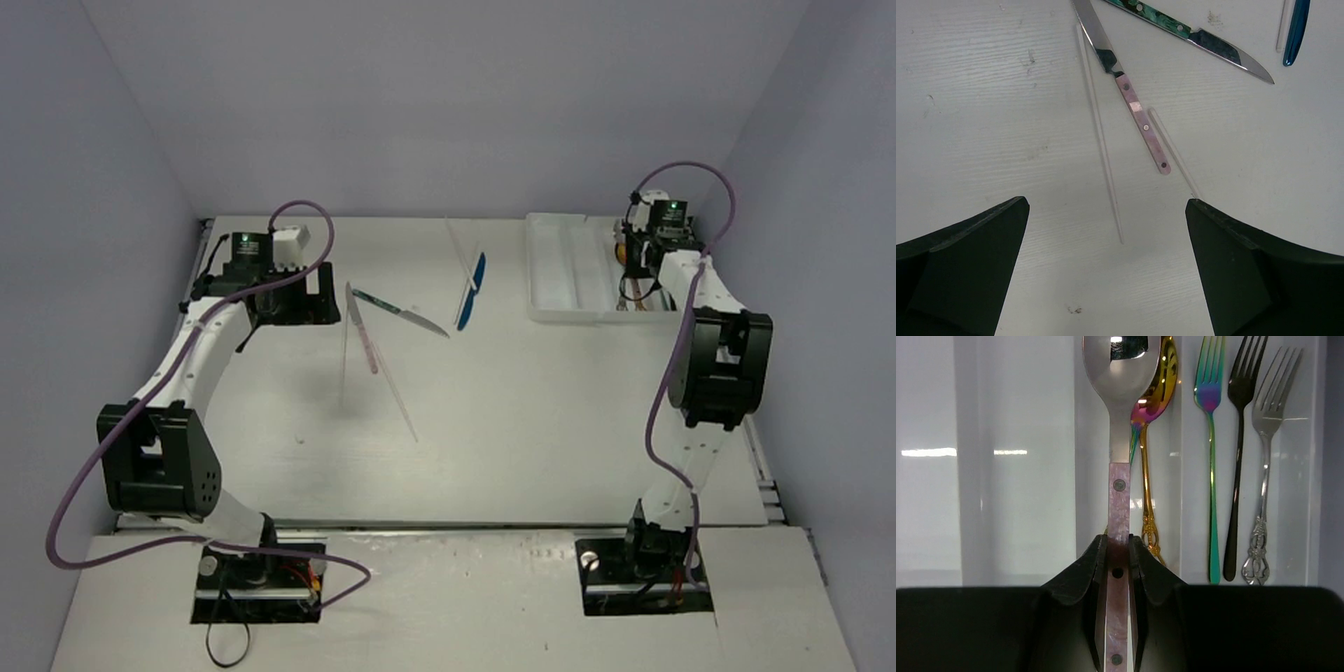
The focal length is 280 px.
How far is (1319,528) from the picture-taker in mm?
258

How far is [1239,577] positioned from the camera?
0.810ft

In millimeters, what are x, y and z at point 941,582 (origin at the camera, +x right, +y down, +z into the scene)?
(-146, 66, 227)

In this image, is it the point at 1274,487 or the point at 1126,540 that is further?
the point at 1274,487

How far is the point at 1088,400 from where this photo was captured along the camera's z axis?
227mm

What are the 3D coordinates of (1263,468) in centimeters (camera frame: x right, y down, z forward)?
(12.9, -3.0, 24.2)

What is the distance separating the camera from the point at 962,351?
217mm

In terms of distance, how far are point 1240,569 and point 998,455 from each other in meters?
0.23

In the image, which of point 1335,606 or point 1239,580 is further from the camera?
point 1239,580

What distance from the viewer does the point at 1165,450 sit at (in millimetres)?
234

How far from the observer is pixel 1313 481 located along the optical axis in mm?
248

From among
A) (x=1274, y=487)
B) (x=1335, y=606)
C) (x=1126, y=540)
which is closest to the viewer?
(x=1335, y=606)

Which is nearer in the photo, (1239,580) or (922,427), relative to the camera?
(922,427)

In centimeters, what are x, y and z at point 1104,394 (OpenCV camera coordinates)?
(-0.7, -5.7, 14.5)

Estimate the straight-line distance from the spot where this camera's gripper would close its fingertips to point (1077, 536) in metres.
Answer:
0.09

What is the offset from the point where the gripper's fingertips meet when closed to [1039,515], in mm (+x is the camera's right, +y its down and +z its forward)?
(-65, -10, 80)

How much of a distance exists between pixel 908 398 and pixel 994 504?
10.6cm

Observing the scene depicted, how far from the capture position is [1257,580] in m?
0.25

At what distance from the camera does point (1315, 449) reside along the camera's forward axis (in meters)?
0.25

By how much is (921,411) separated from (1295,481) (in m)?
0.32

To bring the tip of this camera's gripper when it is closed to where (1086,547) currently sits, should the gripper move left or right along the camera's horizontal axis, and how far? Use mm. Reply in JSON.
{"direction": "left", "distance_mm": 26}

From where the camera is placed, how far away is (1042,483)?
228 millimetres

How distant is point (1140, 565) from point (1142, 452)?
0.15m

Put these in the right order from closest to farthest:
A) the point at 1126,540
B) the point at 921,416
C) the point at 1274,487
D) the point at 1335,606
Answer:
the point at 1335,606 → the point at 1126,540 → the point at 921,416 → the point at 1274,487

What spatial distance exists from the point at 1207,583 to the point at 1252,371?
0.19m

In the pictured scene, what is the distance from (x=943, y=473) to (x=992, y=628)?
0.23 meters

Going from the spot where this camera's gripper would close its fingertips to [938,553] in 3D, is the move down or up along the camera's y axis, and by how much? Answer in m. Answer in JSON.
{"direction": "down", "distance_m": 0.021}
